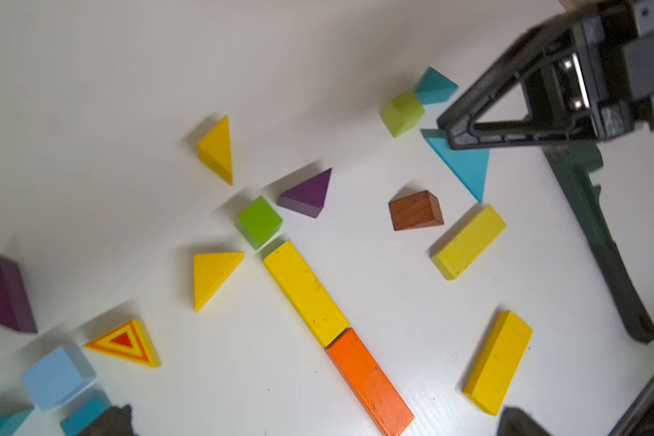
Work out how far the yellow bar at (296, 279) is from the camera's viewpoint. (Unit: mm) Number only.
=> 328
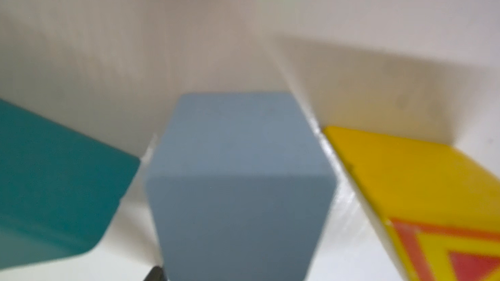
Work out how far the small teal block at (10, 188) is from the camera's viewpoint. (Unit: mm) Number only.
=> 46
